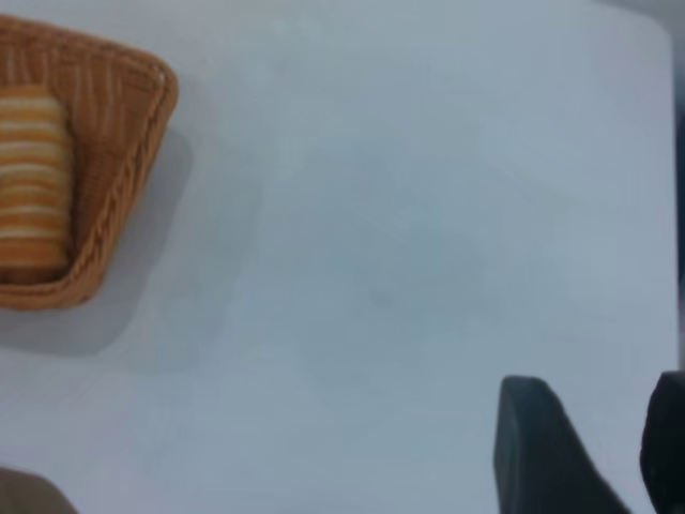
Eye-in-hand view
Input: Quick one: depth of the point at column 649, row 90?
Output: 64 centimetres.
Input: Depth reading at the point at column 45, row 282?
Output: 45 centimetres.
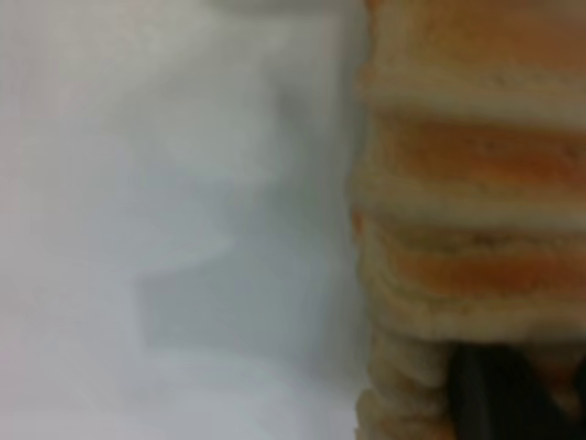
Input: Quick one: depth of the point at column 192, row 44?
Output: 11 centimetres.
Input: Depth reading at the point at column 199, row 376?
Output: 15 centimetres.
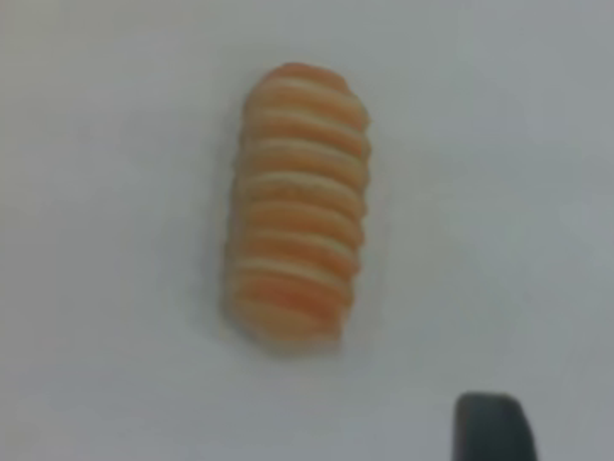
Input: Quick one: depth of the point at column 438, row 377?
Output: 47 centimetres.
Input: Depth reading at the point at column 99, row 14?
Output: 54 centimetres.
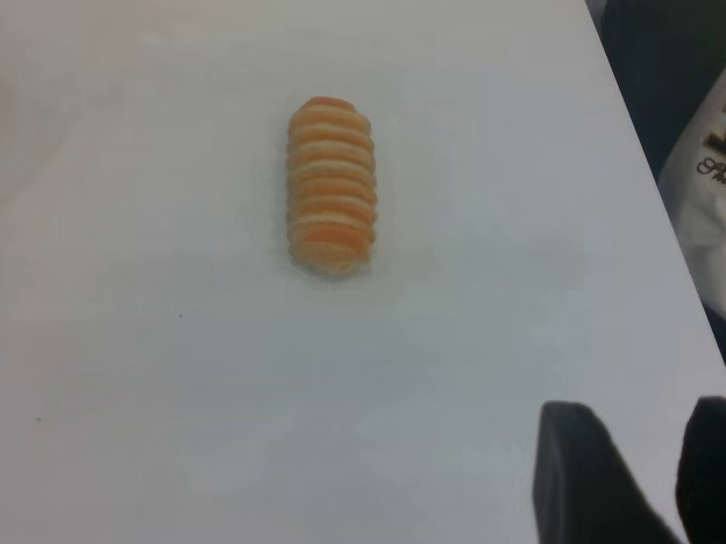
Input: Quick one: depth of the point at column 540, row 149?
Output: 56 centimetres.
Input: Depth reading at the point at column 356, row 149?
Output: 50 centimetres.
